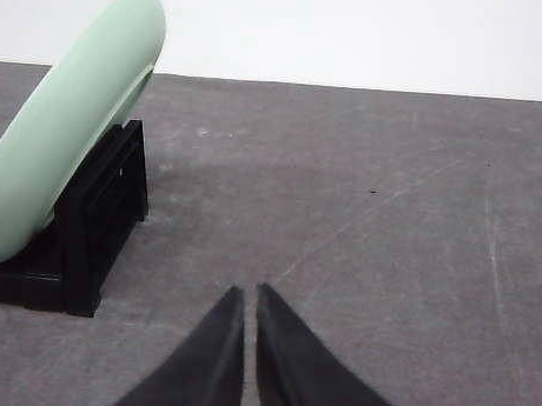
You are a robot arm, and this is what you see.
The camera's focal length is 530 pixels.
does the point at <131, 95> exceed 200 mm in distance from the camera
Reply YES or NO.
YES
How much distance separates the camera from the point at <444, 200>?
458 mm
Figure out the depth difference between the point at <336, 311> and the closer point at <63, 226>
45 mm
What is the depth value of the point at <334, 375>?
85 mm
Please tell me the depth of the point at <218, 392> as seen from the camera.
81 mm
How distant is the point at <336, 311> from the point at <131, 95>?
177 mm
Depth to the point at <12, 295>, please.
312 mm
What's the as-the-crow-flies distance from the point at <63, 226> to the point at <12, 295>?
65 mm
